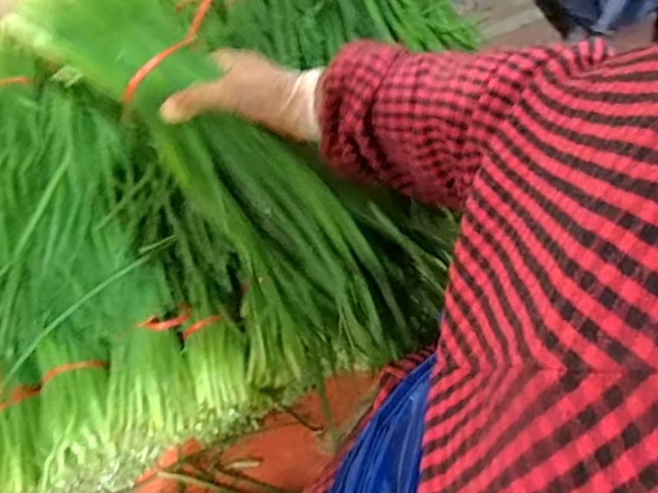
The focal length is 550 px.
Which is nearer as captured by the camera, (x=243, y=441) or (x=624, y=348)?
(x=624, y=348)

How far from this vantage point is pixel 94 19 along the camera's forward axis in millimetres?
449

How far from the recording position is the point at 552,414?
0.574ft

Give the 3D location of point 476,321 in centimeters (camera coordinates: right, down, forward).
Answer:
(6.9, 3.5, 25.9)

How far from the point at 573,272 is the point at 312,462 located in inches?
27.08

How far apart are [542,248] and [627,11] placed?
1.080m

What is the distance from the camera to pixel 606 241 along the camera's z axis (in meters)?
0.172

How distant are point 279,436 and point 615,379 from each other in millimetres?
712

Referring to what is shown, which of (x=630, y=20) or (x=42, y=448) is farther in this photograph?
(x=630, y=20)

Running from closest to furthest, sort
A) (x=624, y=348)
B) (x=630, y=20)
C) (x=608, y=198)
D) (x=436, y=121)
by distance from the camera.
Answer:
(x=624, y=348) → (x=608, y=198) → (x=436, y=121) → (x=630, y=20)

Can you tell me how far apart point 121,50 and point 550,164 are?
37.0cm

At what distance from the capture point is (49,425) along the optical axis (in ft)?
2.091

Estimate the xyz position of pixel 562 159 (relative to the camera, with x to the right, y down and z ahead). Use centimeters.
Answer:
(10.6, -3.9, 24.5)

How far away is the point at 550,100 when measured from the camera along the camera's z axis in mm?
286

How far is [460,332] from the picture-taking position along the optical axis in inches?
10.56

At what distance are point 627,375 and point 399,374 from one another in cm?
26.4

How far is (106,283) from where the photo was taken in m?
0.665

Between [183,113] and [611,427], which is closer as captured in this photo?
[611,427]

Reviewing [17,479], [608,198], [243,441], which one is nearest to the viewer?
[608,198]

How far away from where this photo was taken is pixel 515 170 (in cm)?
29.0

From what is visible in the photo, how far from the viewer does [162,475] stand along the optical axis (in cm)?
80.9

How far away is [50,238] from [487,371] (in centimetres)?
61.8

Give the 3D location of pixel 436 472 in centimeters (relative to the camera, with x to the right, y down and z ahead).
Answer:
(4.7, 9.7, 24.3)
